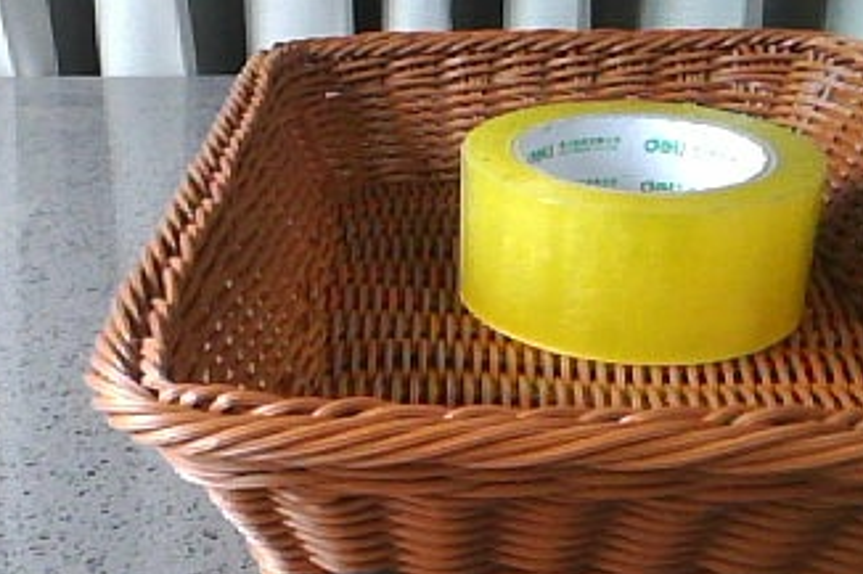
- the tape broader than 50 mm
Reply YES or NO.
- YES
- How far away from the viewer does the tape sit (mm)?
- 376 mm
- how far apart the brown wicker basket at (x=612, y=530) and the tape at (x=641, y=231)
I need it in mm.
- 133 mm
